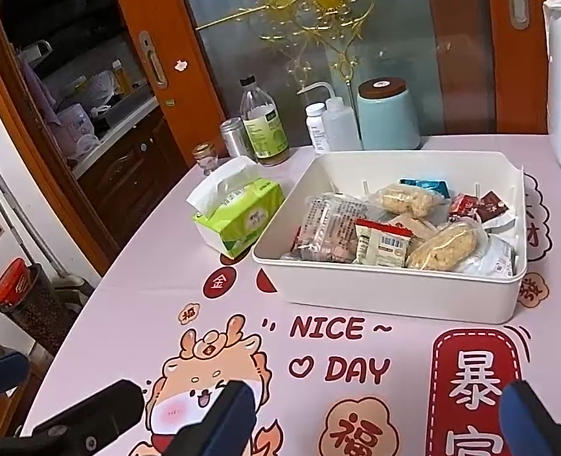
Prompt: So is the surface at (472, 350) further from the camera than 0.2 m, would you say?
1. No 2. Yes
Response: 2.

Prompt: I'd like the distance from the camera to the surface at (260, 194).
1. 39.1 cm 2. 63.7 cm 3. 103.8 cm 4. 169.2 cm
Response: 2.

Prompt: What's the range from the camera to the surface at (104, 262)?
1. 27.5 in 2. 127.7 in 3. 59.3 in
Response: 3.

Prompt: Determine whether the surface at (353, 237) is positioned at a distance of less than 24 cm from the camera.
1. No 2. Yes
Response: 1.

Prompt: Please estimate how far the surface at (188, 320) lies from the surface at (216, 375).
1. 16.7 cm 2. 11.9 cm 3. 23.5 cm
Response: 2.

